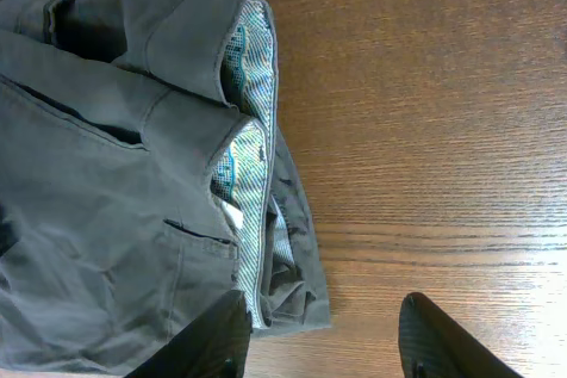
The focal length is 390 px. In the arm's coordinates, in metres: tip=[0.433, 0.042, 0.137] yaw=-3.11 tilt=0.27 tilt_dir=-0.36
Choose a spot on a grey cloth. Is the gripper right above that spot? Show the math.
Grey cloth: pixel (97, 121)
Going straight down, the gripper lands at: (385, 152)
Offset right in the image ≈ -0.130 m
Offset up in the image ≈ 0.026 m
Image right, in the arm's axes = (cos(yaw), sin(yaw)) = (cos(-3.11), sin(-3.11)) = (-1.000, -0.032)
Image up, in the arm's axes = (-sin(yaw), cos(yaw)) = (0.032, -1.000)
Move = offset right × image right + offset up × image up = -0.130 × (-1.000, -0.032) + 0.026 × (0.032, -1.000) = (0.131, -0.022) m
Target = tip + move = (0.433, 0.042) + (0.131, -0.022) = (0.564, 0.020) m
Length of the move = √(0.131² + (-0.022)²) = 0.133 m
Lined up (within 0.02 m)? 0.133 ≥ 0.02, so no
